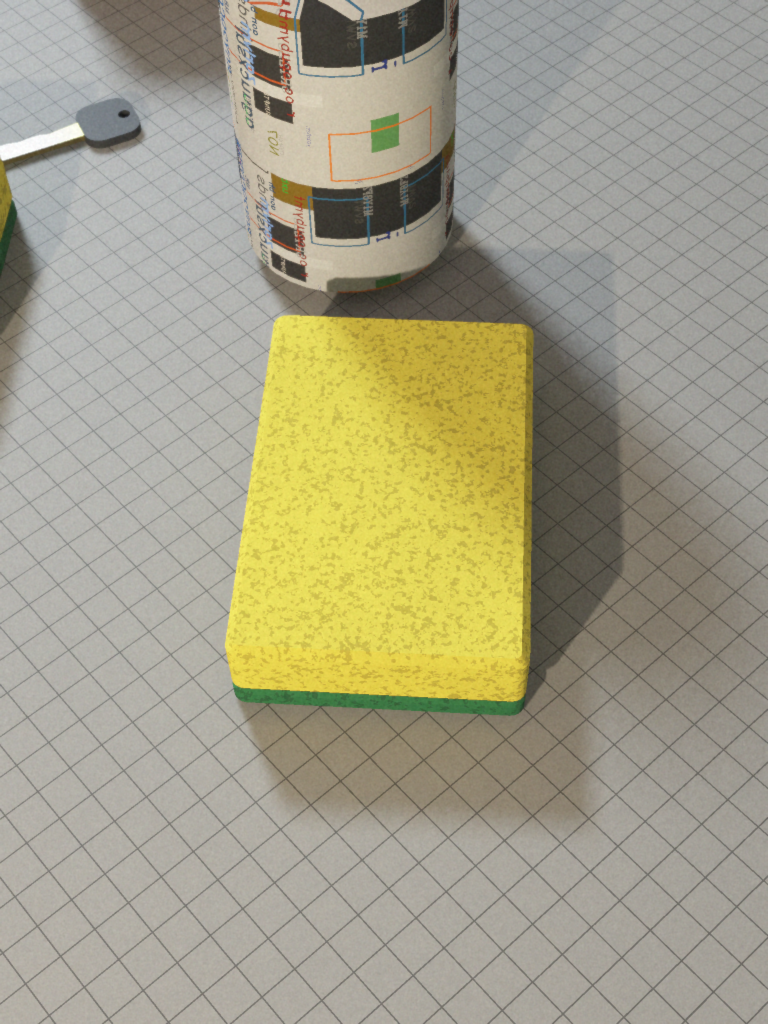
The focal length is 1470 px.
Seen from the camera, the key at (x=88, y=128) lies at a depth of 478mm.
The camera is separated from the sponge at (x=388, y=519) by 356mm.
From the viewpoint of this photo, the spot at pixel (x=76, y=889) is 327mm away.
